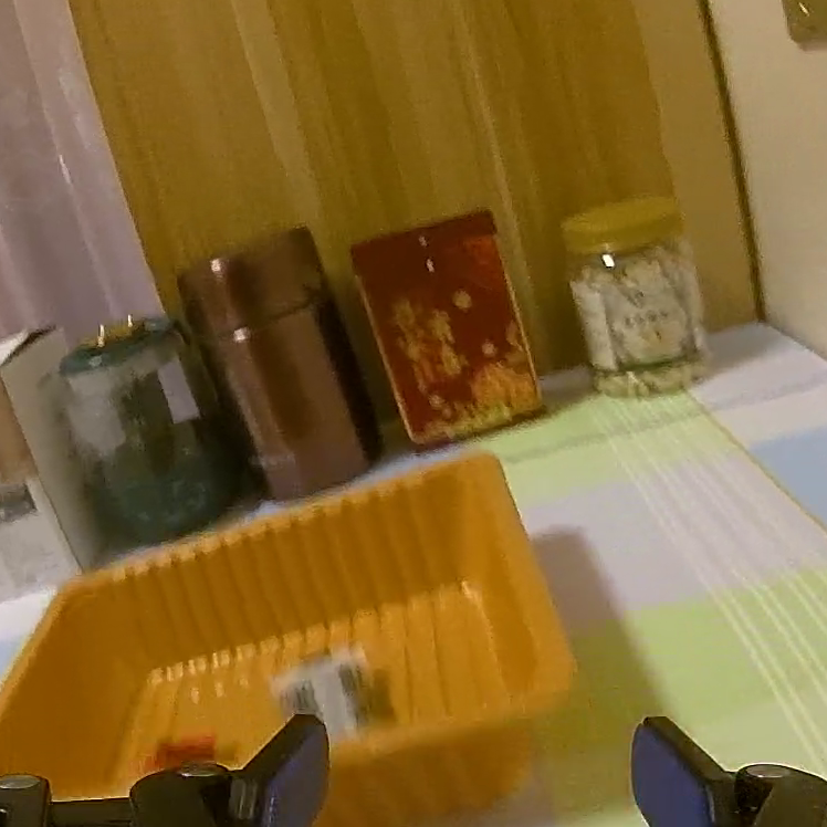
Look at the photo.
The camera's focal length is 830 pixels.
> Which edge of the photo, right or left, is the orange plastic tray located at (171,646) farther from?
Right.
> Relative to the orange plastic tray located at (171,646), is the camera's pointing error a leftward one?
No.
